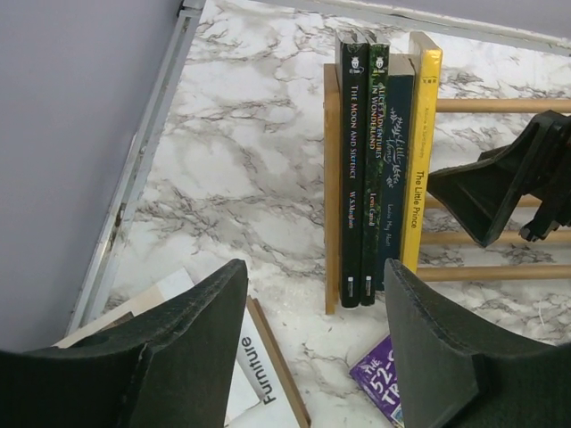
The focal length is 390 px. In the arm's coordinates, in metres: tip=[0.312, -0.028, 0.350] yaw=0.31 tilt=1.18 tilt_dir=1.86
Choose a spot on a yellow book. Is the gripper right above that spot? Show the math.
Yellow book: at (426, 53)
Going straight down, the gripper lands at: (314, 318)
Offset right in the picture ≈ 0.070 m
Offset up in the picture ≈ 0.148 m
Picture right, in the arm's axes = (cos(yaw), sin(yaw)) = (cos(0.31), sin(0.31)) = (0.952, 0.305)
Picture up, in the arm's axes = (-sin(yaw), cos(yaw)) = (-0.305, 0.952)
Move = offset right · picture right + offset up · picture up = 0.070 · (0.952, 0.305) + 0.148 · (-0.305, 0.952) = (0.022, 0.162) m
New position = tip + move = (0.312, -0.028) + (0.022, 0.162) = (0.334, 0.134) m
Distance to move = √(0.022² + 0.162²) = 0.163 m
Lined up (within 0.02 m)? 0.163 ≥ 0.02, so no
